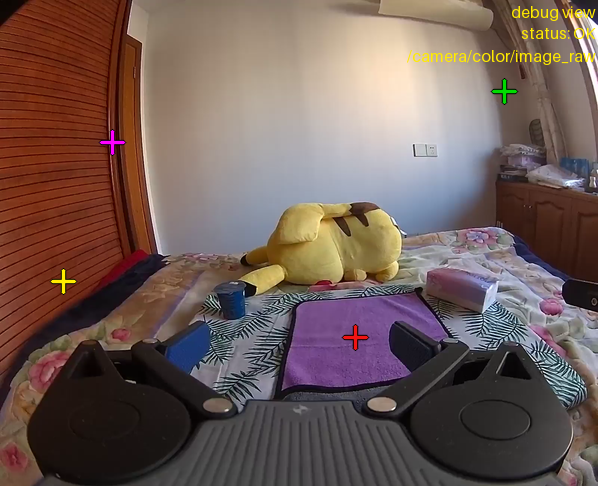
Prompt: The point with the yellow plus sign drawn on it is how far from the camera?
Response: 53.3 centimetres

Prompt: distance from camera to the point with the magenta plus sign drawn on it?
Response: 72.6 centimetres

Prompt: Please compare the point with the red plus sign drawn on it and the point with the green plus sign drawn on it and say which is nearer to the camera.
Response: the point with the red plus sign drawn on it

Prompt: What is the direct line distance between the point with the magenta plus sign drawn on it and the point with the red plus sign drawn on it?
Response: 95.0 centimetres

